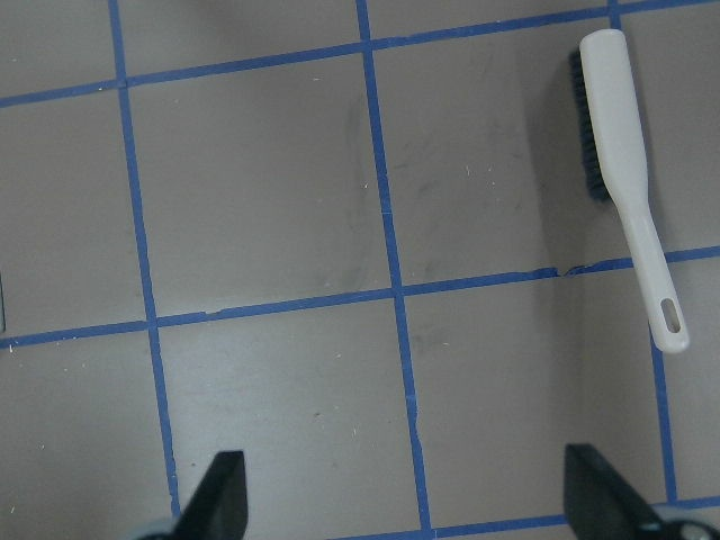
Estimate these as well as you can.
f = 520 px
- The handle at pixel [666, 317] sits on which side of the fingers, left or right? Use a full sentence.
- Relative to the gripper, the handle at pixel [666, 317] is on the right.
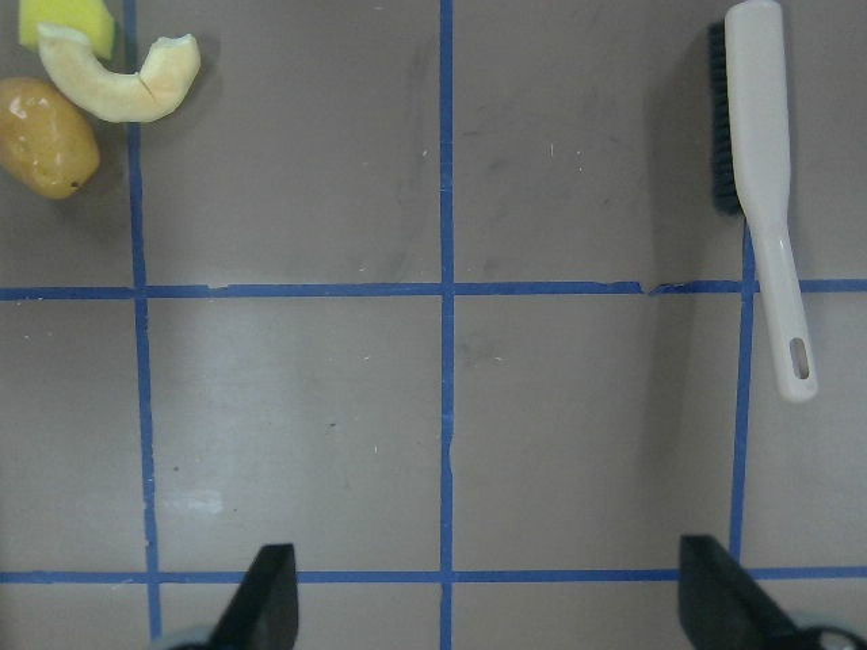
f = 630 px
- The handle sits on which side of the fingers, left or right? Use a full sentence.
- Relative to the gripper, the handle is on the right.
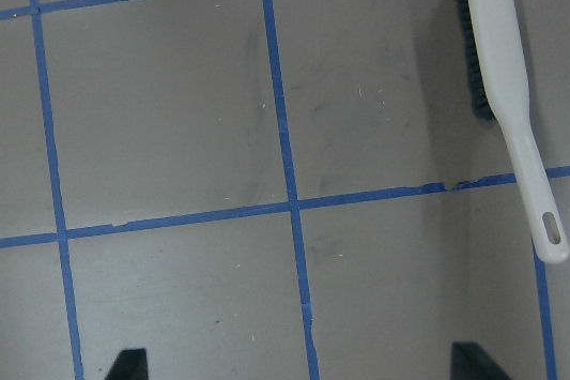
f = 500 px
- The handle at pixel [550, 240] sits on which side of the fingers, left or right? Use a full sentence.
- Relative to the gripper, the handle at pixel [550, 240] is on the right.
